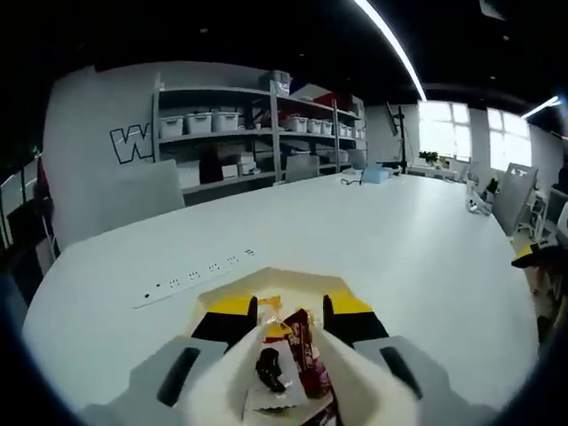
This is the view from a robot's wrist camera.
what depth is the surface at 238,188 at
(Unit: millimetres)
It's 2764 mm away.
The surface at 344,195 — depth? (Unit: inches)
It's roughly 31.4 in from the lens.
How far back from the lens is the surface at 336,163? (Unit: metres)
3.174 m or so.
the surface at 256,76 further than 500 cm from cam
nope
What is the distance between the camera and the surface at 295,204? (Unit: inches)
I'd estimate 27.8 in.
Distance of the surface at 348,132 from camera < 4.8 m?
yep
